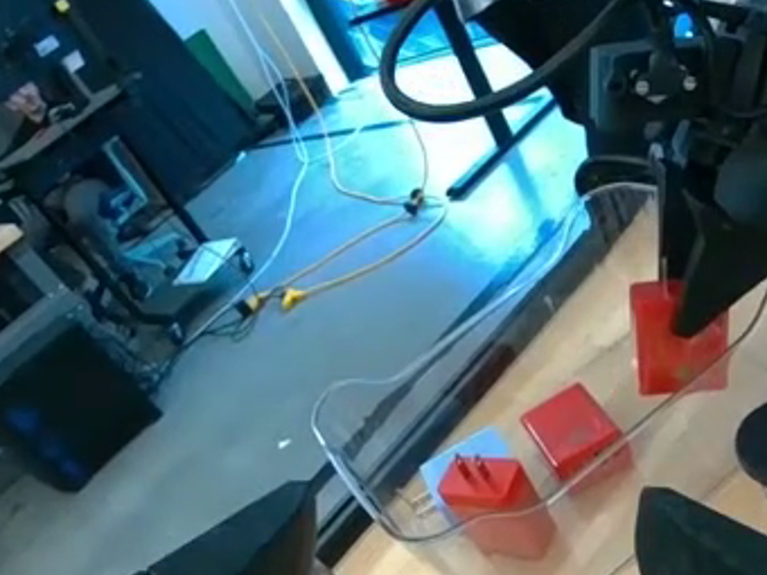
- If the hand keeps moving straight where it points, how far until the fingertips are level with the red block seen at (486, 485) in mm? Answer in a sentence.
- I'd say 265 mm.
- Relative to my fingertips, how far to the side is the red block seen at (486, 485) in mm? Reply in plain English.
- For the red block seen at (486, 485): 33 mm to the right.
